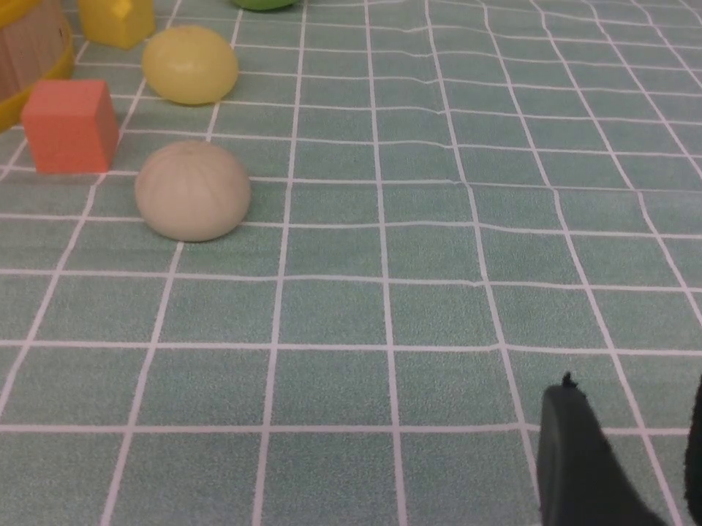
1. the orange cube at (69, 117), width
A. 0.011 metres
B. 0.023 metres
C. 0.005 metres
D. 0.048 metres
D. 0.048 metres
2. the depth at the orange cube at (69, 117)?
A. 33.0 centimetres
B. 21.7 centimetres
A. 33.0 centimetres
